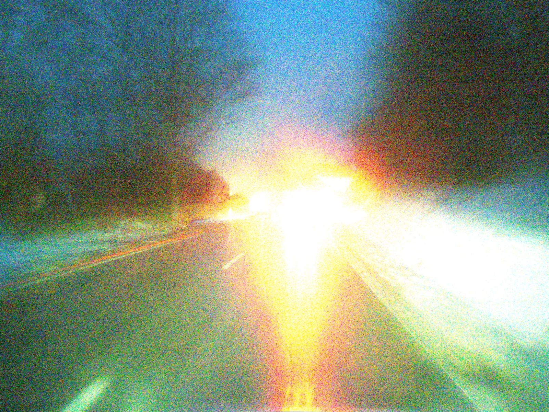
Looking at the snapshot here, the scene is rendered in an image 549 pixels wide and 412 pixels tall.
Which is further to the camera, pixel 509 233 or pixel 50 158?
pixel 50 158

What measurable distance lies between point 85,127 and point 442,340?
20390mm

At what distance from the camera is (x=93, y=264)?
1310cm

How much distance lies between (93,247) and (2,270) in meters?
4.97

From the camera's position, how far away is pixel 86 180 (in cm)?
2383

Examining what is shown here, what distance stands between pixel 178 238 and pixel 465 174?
1168 centimetres

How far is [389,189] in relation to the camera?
41.4m

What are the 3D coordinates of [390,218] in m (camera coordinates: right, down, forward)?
(6.21, 0.65, 29.57)

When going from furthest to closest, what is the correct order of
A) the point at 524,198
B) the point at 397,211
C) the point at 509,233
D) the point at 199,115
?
the point at 199,115
the point at 397,211
the point at 524,198
the point at 509,233

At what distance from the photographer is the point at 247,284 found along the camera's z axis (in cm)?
1061

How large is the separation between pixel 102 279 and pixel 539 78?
11487 millimetres

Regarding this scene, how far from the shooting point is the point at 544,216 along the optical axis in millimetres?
11059

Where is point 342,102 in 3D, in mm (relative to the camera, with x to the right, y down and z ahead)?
(5351, -7761, 43447)

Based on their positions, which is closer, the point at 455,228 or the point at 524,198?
the point at 524,198

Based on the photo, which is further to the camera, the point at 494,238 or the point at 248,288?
the point at 494,238

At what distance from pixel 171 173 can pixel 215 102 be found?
5800mm

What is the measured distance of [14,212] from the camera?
55.0ft

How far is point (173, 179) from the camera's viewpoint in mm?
31544

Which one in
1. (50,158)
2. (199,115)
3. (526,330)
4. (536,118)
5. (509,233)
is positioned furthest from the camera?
(199,115)

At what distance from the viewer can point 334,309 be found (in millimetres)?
8106

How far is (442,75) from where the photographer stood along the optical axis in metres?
21.2

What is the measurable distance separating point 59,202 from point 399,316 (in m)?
16.3

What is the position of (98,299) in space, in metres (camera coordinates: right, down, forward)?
(-2.69, 1.37, 8.59)
